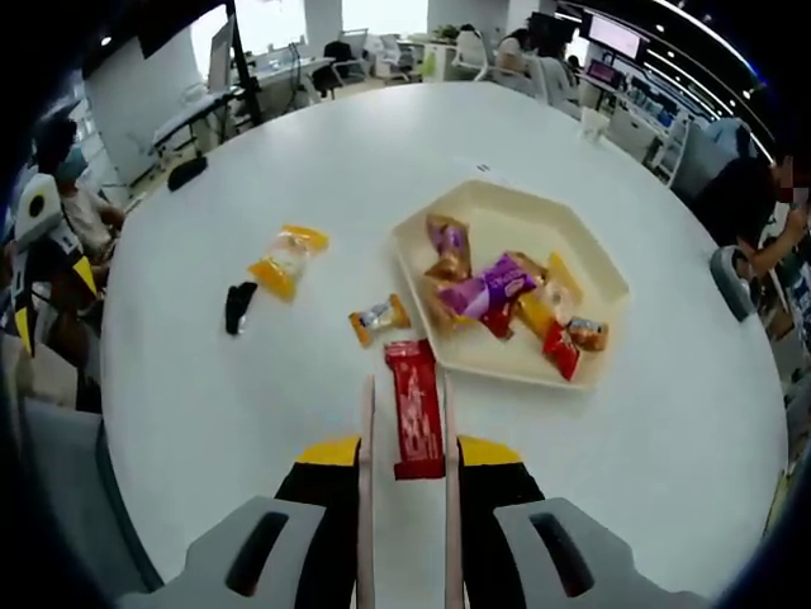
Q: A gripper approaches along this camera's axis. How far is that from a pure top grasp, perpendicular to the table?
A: 31°.
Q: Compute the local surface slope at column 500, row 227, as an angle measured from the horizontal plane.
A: 3°.
